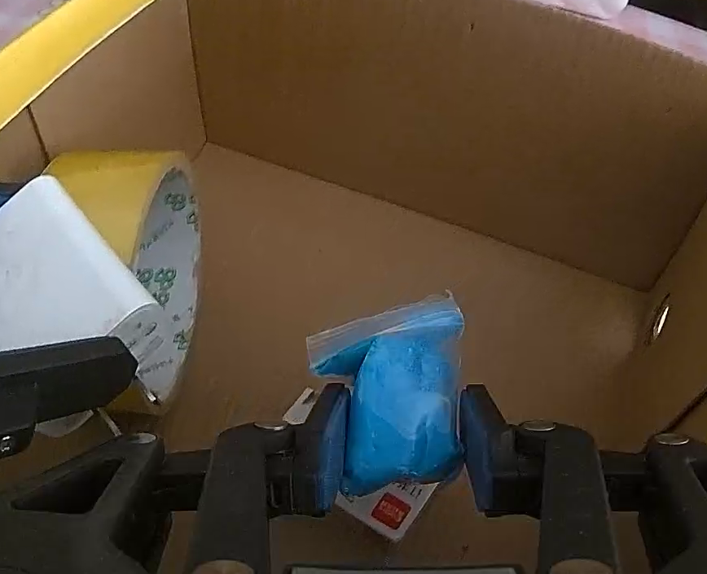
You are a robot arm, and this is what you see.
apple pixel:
not visible
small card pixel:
(387, 509)
